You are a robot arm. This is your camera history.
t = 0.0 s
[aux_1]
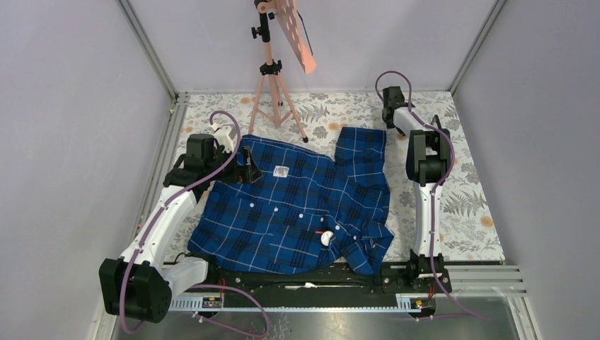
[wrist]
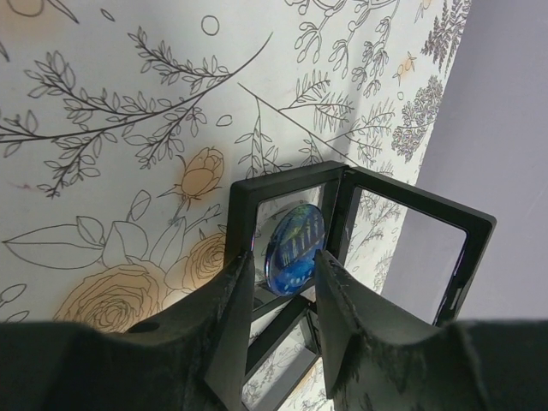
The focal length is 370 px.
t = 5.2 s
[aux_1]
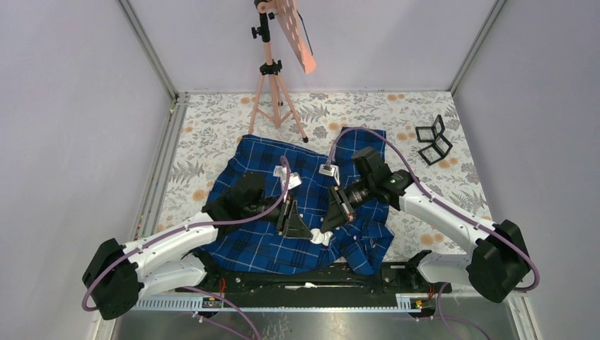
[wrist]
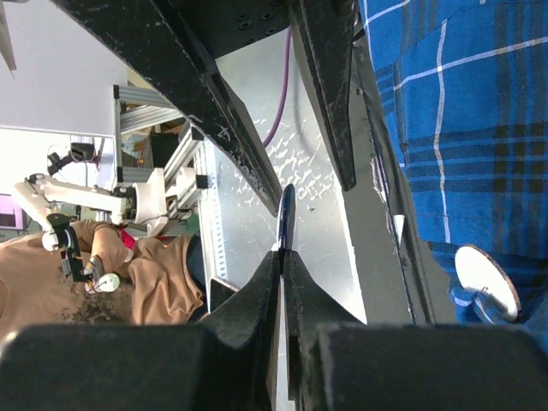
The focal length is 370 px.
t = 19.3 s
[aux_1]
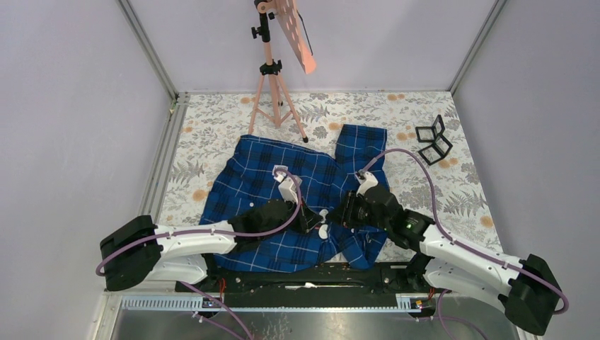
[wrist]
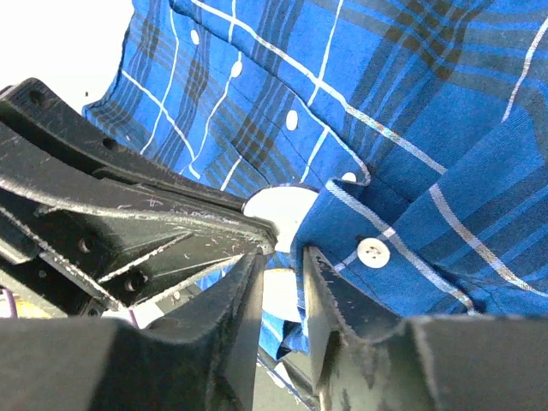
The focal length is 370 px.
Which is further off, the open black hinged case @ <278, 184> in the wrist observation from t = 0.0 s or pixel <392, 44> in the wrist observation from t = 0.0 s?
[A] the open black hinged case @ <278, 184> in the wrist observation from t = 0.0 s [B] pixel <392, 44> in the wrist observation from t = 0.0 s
[B] pixel <392, 44> in the wrist observation from t = 0.0 s
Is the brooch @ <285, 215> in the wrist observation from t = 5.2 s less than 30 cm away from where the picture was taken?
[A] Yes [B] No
[A] Yes
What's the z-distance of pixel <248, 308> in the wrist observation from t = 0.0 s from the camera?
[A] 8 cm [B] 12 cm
[B] 12 cm
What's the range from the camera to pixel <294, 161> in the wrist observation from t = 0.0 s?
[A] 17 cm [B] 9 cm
[A] 17 cm
